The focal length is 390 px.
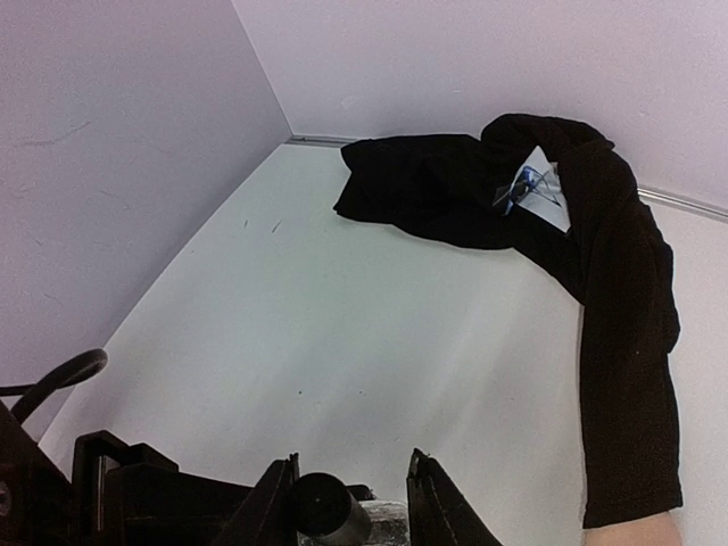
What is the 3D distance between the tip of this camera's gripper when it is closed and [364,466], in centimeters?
24.5

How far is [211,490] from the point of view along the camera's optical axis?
4.06 inches

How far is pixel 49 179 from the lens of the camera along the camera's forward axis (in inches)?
15.94

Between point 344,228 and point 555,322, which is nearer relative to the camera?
point 555,322

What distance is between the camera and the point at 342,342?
399 mm

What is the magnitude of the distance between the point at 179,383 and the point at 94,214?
10.94 inches

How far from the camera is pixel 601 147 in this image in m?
0.342

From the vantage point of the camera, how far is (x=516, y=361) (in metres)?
0.329

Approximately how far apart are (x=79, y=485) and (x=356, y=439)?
0.260 metres

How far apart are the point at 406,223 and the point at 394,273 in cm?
7.1

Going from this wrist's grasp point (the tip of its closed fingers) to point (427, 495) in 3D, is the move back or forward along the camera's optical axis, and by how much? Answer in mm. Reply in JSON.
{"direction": "back", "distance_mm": 17}

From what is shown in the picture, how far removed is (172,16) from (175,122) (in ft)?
0.575

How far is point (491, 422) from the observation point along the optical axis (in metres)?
0.302

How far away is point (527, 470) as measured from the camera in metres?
0.267

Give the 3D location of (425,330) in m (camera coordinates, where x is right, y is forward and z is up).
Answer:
(0.069, 0.379, -0.056)

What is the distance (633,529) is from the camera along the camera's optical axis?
0.593 ft

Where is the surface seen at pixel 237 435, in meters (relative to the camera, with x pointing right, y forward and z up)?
(-0.120, 0.363, -0.163)

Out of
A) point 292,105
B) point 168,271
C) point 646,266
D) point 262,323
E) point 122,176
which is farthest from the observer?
point 292,105

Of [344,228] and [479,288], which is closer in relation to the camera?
[479,288]

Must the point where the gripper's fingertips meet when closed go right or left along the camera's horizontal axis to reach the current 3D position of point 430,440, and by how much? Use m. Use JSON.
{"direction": "right", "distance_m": 0.061}

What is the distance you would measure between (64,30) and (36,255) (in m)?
0.309

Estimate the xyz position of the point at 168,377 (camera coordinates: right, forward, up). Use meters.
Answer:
(-0.230, 0.435, -0.127)

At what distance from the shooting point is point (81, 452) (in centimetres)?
10.9

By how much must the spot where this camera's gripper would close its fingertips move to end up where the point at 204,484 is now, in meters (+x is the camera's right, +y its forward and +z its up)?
(-0.050, 0.011, -0.015)

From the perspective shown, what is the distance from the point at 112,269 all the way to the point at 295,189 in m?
0.313

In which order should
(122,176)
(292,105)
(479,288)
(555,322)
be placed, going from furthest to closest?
(292,105)
(122,176)
(479,288)
(555,322)
